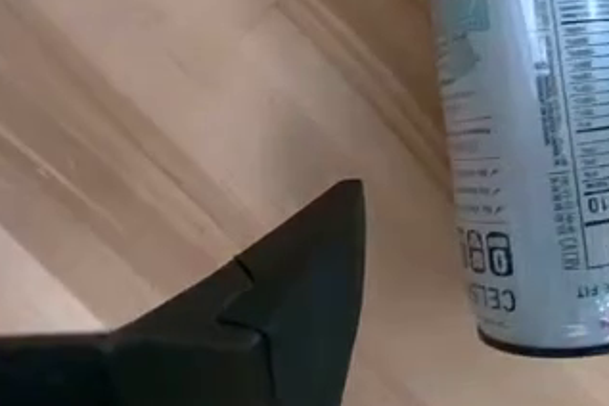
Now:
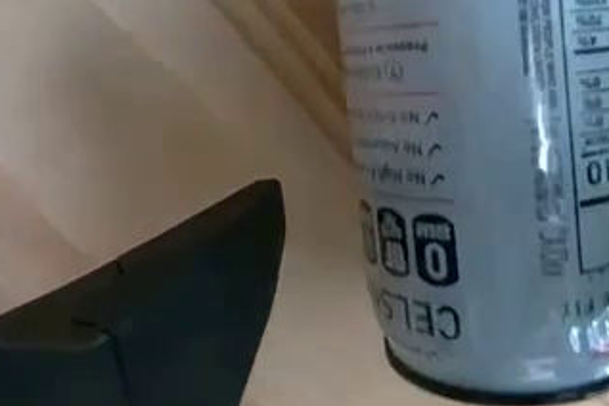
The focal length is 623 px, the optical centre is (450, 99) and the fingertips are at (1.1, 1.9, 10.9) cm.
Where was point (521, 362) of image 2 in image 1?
[554, 327]
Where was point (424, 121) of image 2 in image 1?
[489, 175]
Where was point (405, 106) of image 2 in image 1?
[479, 166]
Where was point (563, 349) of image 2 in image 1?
[580, 318]
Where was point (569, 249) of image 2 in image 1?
[579, 253]
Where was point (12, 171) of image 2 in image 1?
[253, 213]
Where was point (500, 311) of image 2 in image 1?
[538, 292]
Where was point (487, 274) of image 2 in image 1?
[529, 267]
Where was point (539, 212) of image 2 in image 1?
[559, 229]
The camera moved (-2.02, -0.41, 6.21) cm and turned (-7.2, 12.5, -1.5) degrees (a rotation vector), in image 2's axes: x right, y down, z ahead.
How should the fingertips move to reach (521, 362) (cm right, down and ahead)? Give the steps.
Match in image 1: (554, 327)
Lens distortion: small
Corrected for the turn = (554, 327) rotated by (7.2, -12.5, 1.5) degrees = (411, 240)
Parallax in y = 240 - 362 = -122 px
Pixels from centre = 240 - 99 = 141 px
Depth = (focal length * move down - pixels from centre * move ahead) / parallax = (623 * (-0.41) - 141 * 6.21) / (-122) = (-255.43 - 875.61) / (-122) = -1131.04 / (-122) = 9.3 cm
Right of the camera = (x - centre x) * depth / focal length = (521 - 450) * 9.3 / 623 = 1.1 cm
Down from the camera = (y - centre y) * depth / focal length = (362 - 99) * 9.3 / 623 = 3.9 cm
From the fingertips = (right, down, depth) - fingertips = (1.1, 3.9, 9.3) - (1.1, 1.9, 10.9) = (0.0, 2.0, -1.6) cm
Between the fingers? maybe
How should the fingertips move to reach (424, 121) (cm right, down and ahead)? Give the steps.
Match in image 1: (489, 175)
Lens distortion: small
Corrected for the turn = (489, 175) rotated by (7.2, -12.5, 1.5) degrees = (351, 96)
Parallax in x = 351 - 424 = -73 px
Pixels from centre = 351 - 450 = -99 px
Depth = (focal length * move right - pixels from centre * move ahead) / parallax = (623 * (-2.02) - (-99) * 6.21) / (-73) = (-1258.46 - (-614.79)) / (-73) = -643.67 / (-73) = 8.8 cm
Right of the camera = (x - centre x) * depth / focal length = (424 - 450) * 8.8 / 623 = -0.4 cm
Down from the camera = (y - centre y) * depth / focal length = (121 - 99) * 8.8 / 623 = 0.3 cm
From the fingertips = (right, down, depth) - fingertips = (-0.4, 0.3, 8.8) - (1.1, 1.9, 10.9) = (-1.5, -1.6, -2.1) cm
Between the fingers? no
